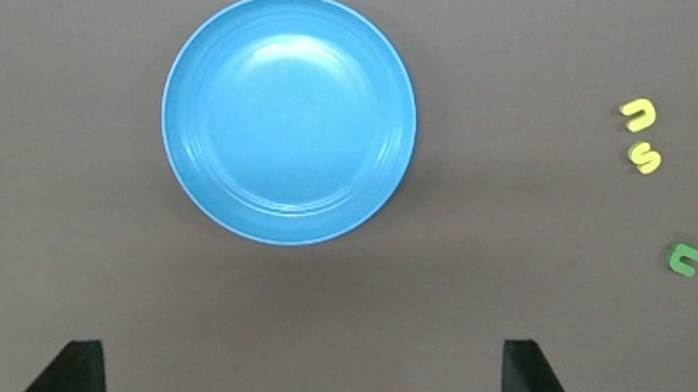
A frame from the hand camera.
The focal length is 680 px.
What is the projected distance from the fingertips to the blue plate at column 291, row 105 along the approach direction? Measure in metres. Looking down the gripper's axis, the fingertips are behind the blue plate at column 291, row 105 by 0.381 meters.
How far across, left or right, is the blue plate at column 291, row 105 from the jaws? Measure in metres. I need to move sideways to line up with the blue plate at column 291, row 105, and the move is 0.036 meters to the left.
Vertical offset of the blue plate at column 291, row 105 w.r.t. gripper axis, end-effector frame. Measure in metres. The gripper's vertical error to the blue plate at column 291, row 105, expressed in its own frame, is 0.025 meters up.
